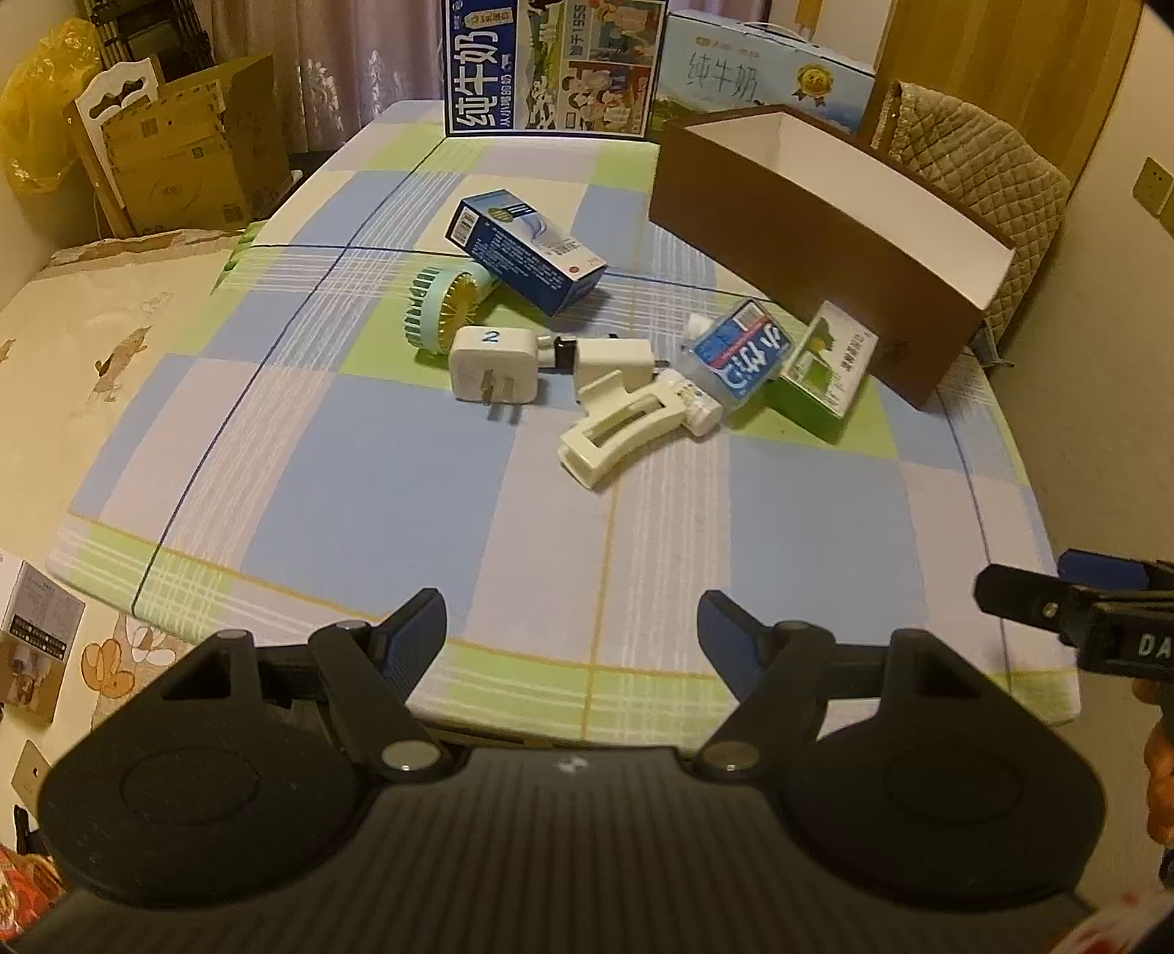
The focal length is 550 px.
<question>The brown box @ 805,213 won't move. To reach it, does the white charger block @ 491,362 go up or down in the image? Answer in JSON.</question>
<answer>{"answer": "up"}</answer>
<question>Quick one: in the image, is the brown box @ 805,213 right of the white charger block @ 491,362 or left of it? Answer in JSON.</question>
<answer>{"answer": "right"}</answer>
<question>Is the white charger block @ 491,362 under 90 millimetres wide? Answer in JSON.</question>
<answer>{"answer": true}</answer>
